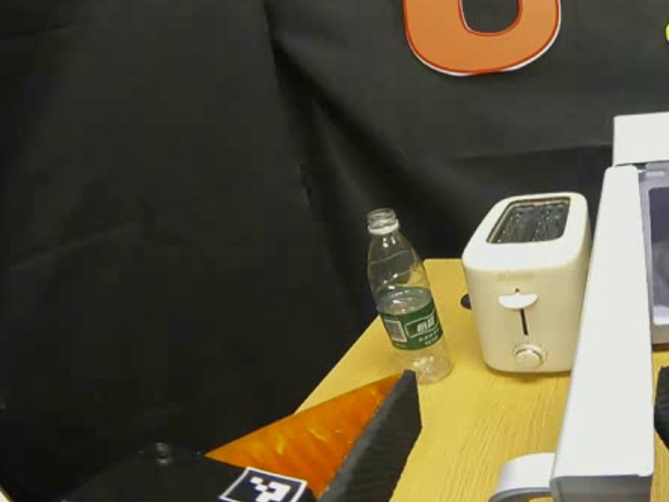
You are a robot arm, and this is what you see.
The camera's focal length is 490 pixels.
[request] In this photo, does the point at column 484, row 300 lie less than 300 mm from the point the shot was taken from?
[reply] no
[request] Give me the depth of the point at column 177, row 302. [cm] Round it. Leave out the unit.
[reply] 79
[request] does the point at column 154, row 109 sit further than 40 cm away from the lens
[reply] yes
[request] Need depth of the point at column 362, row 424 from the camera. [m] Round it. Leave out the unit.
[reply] 0.13
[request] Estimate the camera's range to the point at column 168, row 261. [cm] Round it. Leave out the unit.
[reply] 77
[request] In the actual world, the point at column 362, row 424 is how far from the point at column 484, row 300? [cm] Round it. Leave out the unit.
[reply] 34
